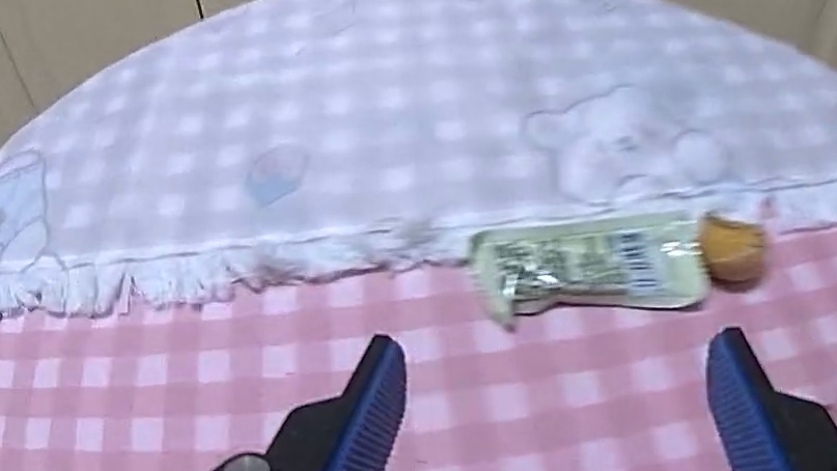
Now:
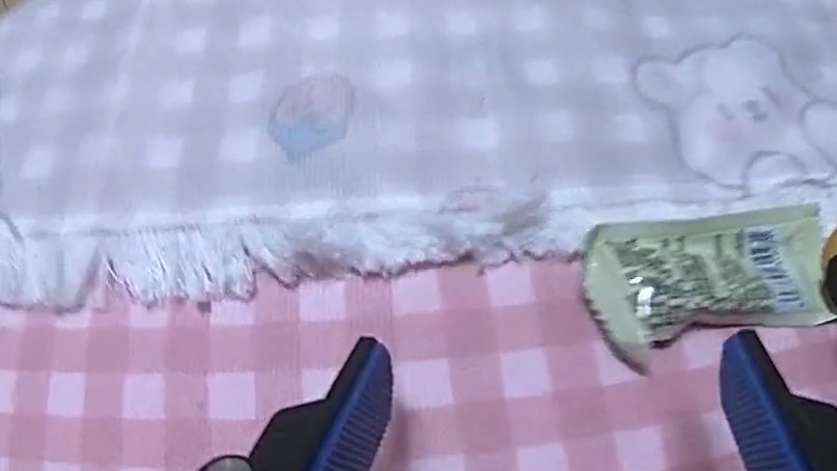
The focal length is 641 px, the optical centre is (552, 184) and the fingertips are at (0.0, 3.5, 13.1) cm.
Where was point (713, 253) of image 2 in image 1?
[583, 251]
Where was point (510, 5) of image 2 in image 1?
[429, 81]
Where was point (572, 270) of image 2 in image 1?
[462, 272]
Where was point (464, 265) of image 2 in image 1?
[380, 271]
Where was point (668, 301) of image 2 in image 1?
[528, 283]
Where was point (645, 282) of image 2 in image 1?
[512, 270]
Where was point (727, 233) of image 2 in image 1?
[598, 236]
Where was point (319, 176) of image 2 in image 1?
[280, 216]
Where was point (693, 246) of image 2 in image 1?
[566, 246]
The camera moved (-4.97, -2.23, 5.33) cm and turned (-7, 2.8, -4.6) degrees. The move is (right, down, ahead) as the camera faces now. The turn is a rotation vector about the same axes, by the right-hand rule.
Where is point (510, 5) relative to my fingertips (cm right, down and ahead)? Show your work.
Same point in image 1: (429, 81)
Lens distortion: small
Corrected for the turn = (429, 81) rotated by (7, -2.8, 4.6) degrees = (404, -14)
Disparity in x = 404 - 510 = -106 px
Pixels from centre = 404 - 552 = -148 px
Depth = (focal length · move right - pixels from centre · move ahead) / disparity = (641 · (-4.97) - (-148) · 5.33) / (-106) = (-3185.77 - (-788.84)) / (-106) = -2396.93 / (-106) = 22.6 cm
Right of the camera ≈ -1.5 cm
Down from the camera ≈ -6.5 cm
Offset = (right, down, depth) - fingertips = (-1.5, -6.5, 22.6) - (0.0, 3.5, 13.1) = (-1.5, -10.0, 9.5) cm
If I closed now, would that point be between the fingertips? no
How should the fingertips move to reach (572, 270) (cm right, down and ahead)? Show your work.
Same point in image 1: (462, 272)
Lens distortion: small
Corrected for the turn = (462, 272) rotated by (7, -2.8, 4.6) degrees = (427, 185)
Disparity in x = 427 - 572 = -145 px
Pixels from centre = 427 - 552 = -125 px
Depth = (focal length · move right - pixels from centre · move ahead) / disparity = (641 · (-4.97) - (-125) · 5.33) / (-145) = (-3185.77 - (-666.25)) / (-145) = -2519.52 / (-145) = 17.4 cm
Right of the camera = (x - centre x) · depth / focal length = (572 - 552) · 17.4 / 641 = 0.5 cm
Down from the camera = (y - centre y) · depth / focal length = (270 - 184) · 17.4 / 641 = 2.3 cm
Offset = (right, down, depth) - fingertips = (0.5, 2.3, 17.4) - (0.0, 3.5, 13.1) = (0.5, -1.2, 4.3) cm
If I closed now, would that point be between the fingertips? no
